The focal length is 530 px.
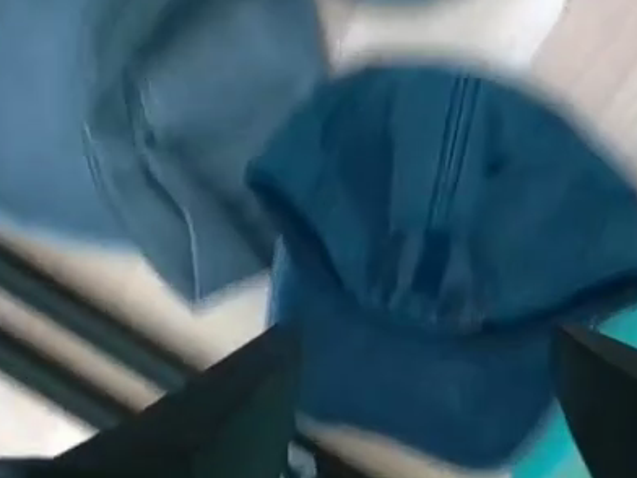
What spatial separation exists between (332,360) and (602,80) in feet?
0.71

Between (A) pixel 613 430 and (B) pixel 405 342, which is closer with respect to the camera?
(A) pixel 613 430

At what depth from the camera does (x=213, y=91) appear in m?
0.29

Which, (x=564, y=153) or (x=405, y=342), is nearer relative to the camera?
(x=564, y=153)

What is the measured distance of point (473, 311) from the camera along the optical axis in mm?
293

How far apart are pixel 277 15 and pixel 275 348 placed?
22.8cm

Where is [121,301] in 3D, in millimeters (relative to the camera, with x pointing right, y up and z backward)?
(-129, -41, -360)

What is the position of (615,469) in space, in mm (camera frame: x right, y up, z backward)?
(47, -36, -78)

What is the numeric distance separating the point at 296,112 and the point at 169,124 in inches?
3.23

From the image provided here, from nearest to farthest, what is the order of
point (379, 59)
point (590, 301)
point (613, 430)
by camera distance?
1. point (613, 430)
2. point (590, 301)
3. point (379, 59)

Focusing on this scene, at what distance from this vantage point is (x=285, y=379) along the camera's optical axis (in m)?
0.10

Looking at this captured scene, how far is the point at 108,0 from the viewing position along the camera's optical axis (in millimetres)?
269

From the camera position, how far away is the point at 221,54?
0.938 ft

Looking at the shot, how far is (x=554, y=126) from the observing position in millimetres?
259

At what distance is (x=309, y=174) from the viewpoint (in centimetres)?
26.0

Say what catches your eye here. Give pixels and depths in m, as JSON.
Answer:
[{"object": "dark blue hat", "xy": [455, 257], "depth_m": 0.289}, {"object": "grey hat", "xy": [124, 127], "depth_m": 0.303}]

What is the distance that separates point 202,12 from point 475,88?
0.15 m

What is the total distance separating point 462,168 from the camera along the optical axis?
268 millimetres
